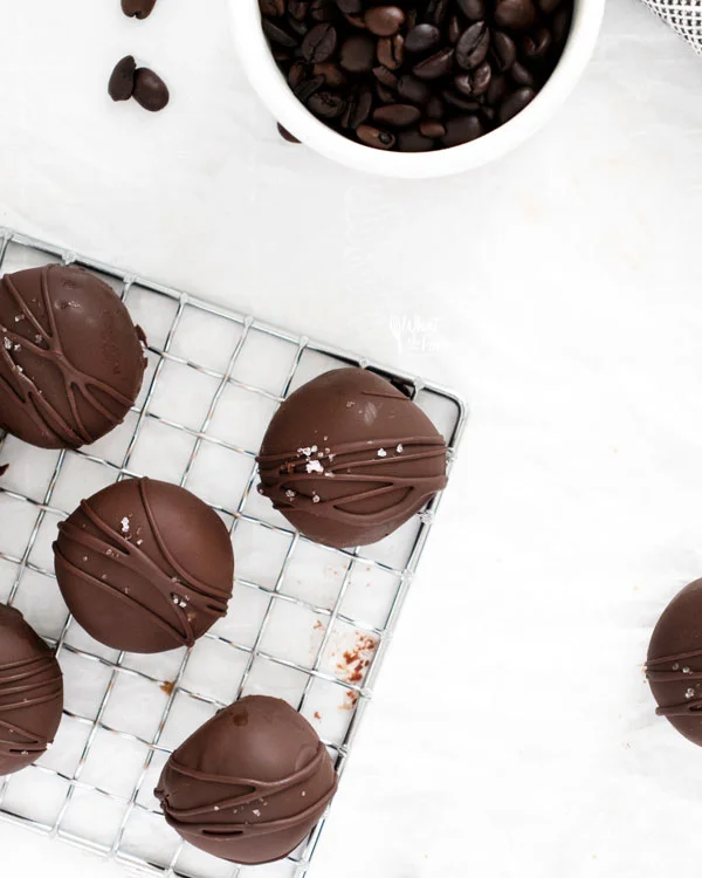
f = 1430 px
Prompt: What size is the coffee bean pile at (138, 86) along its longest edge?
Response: 1.5 centimetres

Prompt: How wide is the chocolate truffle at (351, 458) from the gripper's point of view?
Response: 4.1 centimetres

